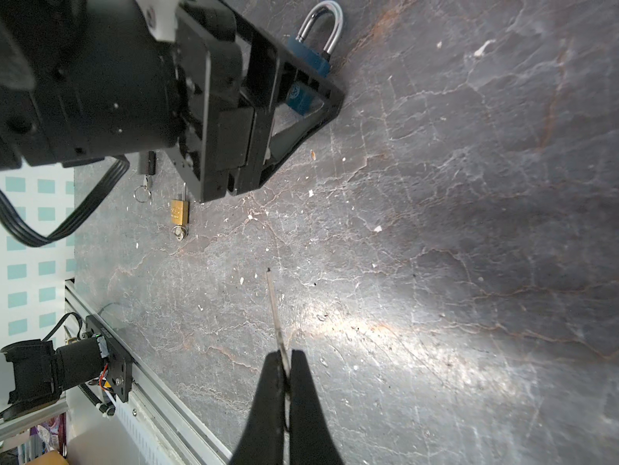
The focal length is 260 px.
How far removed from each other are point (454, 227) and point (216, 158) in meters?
0.12

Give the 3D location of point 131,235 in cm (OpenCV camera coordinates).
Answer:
(-26.4, 0.4, 36.3)

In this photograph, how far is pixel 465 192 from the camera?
5.33 inches

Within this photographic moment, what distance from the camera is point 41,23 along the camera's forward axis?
0.237 ft

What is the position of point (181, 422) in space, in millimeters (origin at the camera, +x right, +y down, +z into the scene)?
(-153, 210, 303)

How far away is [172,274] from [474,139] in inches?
12.19

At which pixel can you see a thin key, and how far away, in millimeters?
(275, 306), 203 millimeters

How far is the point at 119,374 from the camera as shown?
1.269 ft

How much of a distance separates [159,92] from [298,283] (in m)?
0.14

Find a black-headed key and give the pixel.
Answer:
[146,162]

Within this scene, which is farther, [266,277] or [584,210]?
[266,277]

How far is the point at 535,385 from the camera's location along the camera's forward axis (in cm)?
12.6

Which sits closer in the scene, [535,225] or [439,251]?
[535,225]

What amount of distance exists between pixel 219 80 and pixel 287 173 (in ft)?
0.36

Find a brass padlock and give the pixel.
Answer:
[179,212]

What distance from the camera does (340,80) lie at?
168mm

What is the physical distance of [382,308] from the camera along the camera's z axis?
0.532ft

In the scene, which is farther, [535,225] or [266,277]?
[266,277]

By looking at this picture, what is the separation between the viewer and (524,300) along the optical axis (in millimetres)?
126

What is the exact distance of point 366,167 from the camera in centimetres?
16.2
